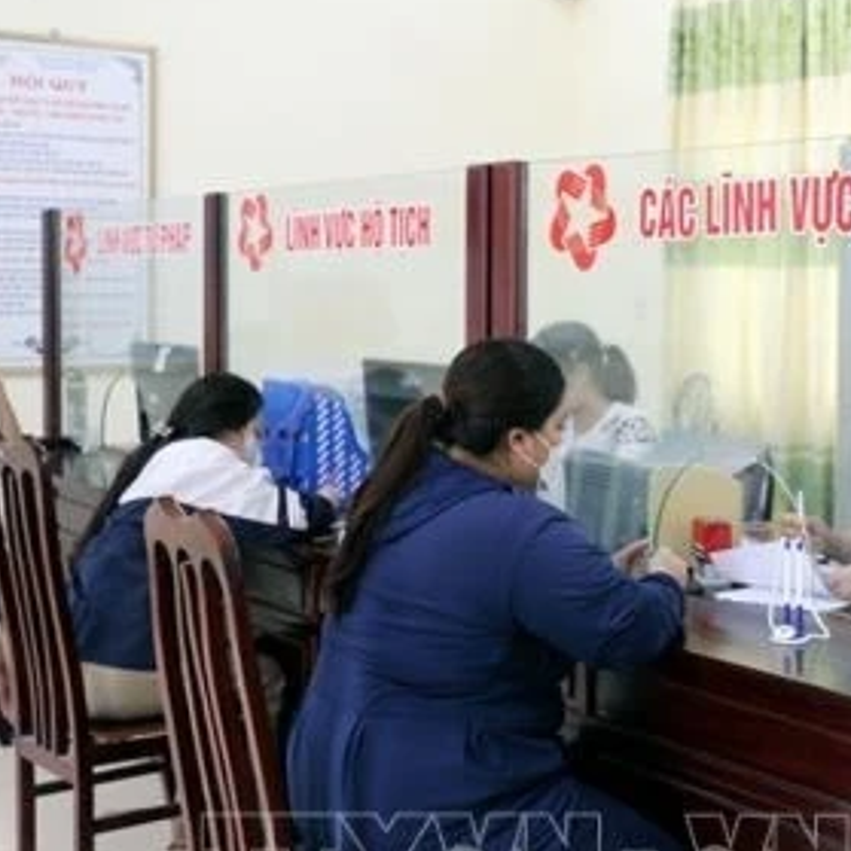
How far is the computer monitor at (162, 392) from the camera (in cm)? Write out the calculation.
Edges: (142, 341), (143, 439)
Real size: about 24.1 cm
Size in pixels = sqrt((143 - 142)^2 + (439 - 341)^2) = 98 px
Focal length: about 1550 px
Distance = focal length * real size / size in pixels = 1550 * 24.1 / 98 = 381.2 cm
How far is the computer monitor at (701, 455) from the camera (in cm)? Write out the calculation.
Edges: (644, 456), (775, 485)
Real size: about 21.9 cm
Size in pixels = sqrt((775 - 644)^2 + (485 - 456)^2) = 134 px
Distance = focal length * real size / size in pixels = 1550 * 21.9 / 134 = 253.3 cm
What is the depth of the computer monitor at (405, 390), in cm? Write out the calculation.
Edges: (373, 358), (373, 456)
Real size: about 19.2 cm
Size in pixels = 456 - 358 = 98 px
Distance = focal length * real size / size in pixels = 1550 * 19.2 / 98 = 303.7 cm
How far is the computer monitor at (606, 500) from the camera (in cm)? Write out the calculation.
Edges: (610, 453), (610, 552)
Real size: about 16.4 cm
Size in pixels = 552 - 453 = 99 px
Distance = focal length * real size / size in pixels = 1550 * 16.4 / 99 = 256.8 cm
